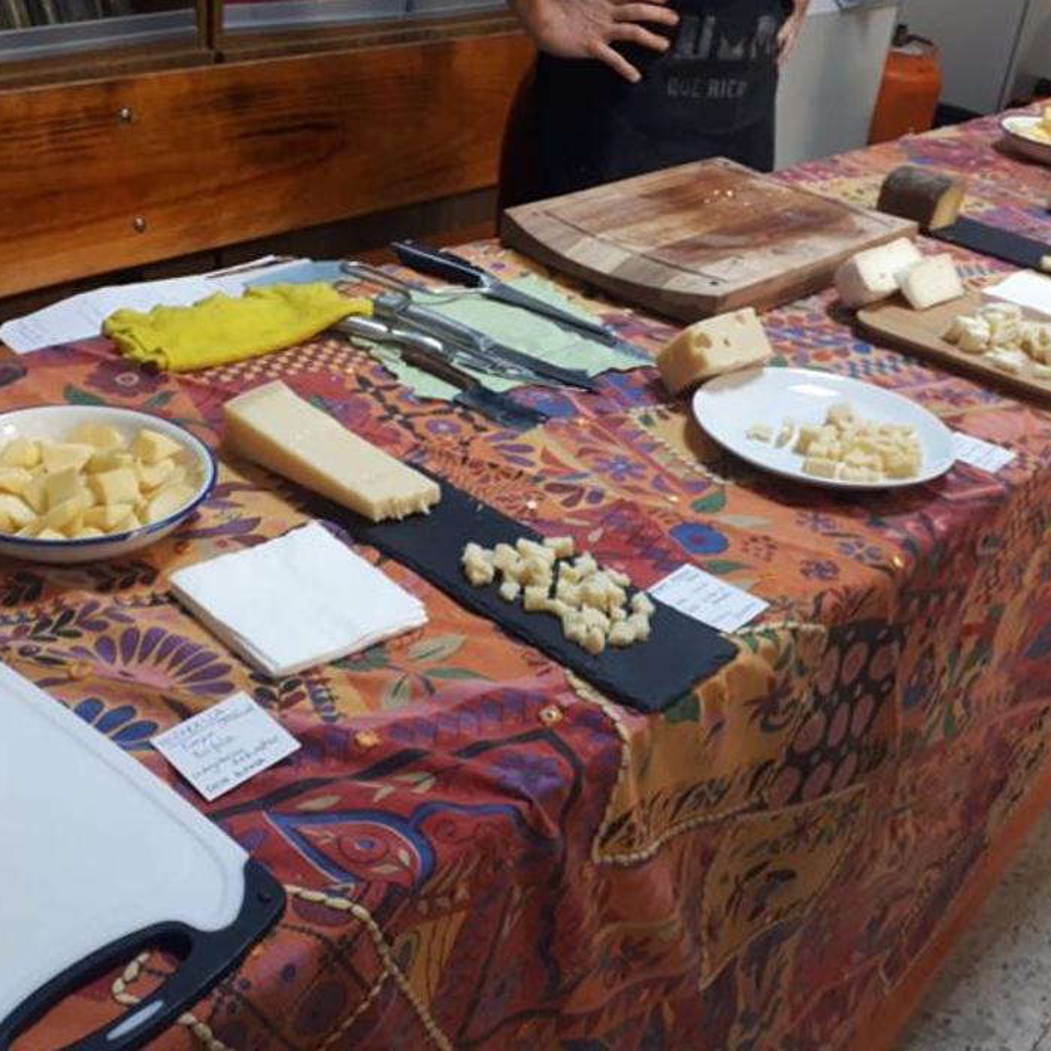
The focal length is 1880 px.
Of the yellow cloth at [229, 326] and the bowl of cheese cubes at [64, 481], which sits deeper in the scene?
the yellow cloth
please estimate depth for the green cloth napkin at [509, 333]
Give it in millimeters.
1673 millimeters
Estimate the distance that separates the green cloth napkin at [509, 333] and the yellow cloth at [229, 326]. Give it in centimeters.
24.8 centimeters
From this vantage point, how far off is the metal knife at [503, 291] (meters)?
1.734 meters
